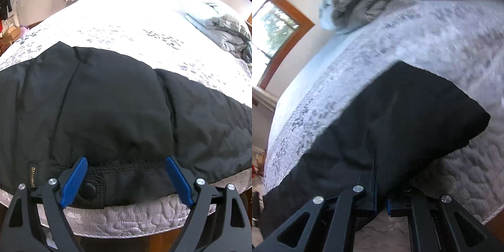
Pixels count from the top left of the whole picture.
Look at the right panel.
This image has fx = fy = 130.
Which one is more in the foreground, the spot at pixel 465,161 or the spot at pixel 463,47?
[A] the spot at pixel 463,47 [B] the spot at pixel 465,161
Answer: B
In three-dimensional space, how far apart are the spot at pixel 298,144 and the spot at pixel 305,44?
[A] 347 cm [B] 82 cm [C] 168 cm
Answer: C
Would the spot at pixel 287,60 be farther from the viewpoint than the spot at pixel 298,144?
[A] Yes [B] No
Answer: A
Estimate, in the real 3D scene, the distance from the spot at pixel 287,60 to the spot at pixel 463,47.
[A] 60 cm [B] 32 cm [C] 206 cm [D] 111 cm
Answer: C
